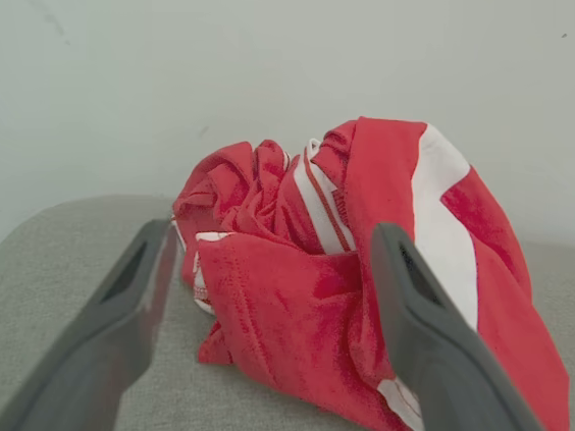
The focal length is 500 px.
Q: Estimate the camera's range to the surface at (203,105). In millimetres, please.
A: 501
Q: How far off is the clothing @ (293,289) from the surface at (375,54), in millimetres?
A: 348
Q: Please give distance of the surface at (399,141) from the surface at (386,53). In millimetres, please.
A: 292
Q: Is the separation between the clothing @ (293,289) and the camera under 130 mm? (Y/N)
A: N
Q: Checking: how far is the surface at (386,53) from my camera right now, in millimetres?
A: 512
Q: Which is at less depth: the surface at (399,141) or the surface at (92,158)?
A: surface at (399,141)
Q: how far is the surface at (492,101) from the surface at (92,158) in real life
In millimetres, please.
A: 451
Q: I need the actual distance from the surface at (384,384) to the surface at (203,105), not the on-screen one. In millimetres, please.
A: 348
